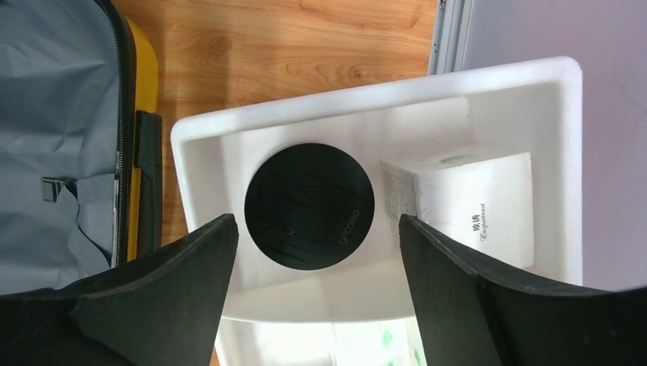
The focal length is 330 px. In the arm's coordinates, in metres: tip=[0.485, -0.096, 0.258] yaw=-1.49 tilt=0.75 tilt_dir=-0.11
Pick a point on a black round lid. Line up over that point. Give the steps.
Black round lid: pixel (309, 206)
Spot straight below the gripper: (304, 215)
Gap right in the picture ≈ 0.002 m
Gap up in the picture ≈ 0.005 m
Picture right, in the arm's axes = (cos(yaw), sin(yaw)) = (cos(-1.49), sin(-1.49)) = (0.081, -0.997)
Picture up, in the arm's axes = (-sin(yaw), cos(yaw)) = (0.997, 0.081)
Move = gap right × picture right + gap up × picture up = 0.002 × (0.081, -0.997) + 0.005 × (0.997, 0.081) = (0.005, -0.002) m
Goal = tip + move = (0.485, -0.096) + (0.005, -0.002) = (0.490, -0.098) m
Distance to move = √(0.005² + (-0.002)²) = 0.005 m
Already lined up (within 0.02 m)? 0.005 < 0.02, so yes
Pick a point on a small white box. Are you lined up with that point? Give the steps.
Small white box: pixel (465, 206)
Spot straight below the gripper: (304, 215)
Gap right in the picture ≈ 0.071 m
Gap up in the picture ≈ 0.006 m
Picture right, in the arm's axes = (cos(yaw), sin(yaw)) = (cos(-1.49), sin(-1.49)) = (0.081, -0.997)
Picture up, in the arm's axes = (-sin(yaw), cos(yaw)) = (0.997, 0.081)
Move = gap right × picture right + gap up × picture up = 0.071 × (0.081, -0.997) + 0.006 × (0.997, 0.081) = (0.012, -0.070) m
Goal = tip + move = (0.485, -0.096) + (0.012, -0.070) = (0.497, -0.166) m
Distance to move = √(0.012² + (-0.070)²) = 0.071 m
Lined up (within 0.02 m)? 0.071 ≥ 0.02, so no
